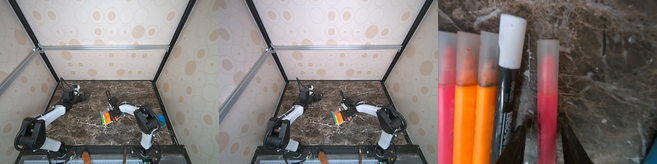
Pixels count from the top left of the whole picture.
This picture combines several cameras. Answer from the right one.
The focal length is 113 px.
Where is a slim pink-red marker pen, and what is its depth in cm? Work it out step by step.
Pixel: (547, 106)
Edges: (537, 103), (557, 103)
Apparent span = 557 - 537 = 20 px
True span: about 1.5 cm
Depth = focal length * true span / apparent span = 113 * 1.5 / 20 = 8.5 cm
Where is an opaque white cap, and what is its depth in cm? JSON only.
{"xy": [512, 42], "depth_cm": 7.2}
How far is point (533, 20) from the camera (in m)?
0.082
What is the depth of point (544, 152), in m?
0.083
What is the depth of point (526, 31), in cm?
8.4
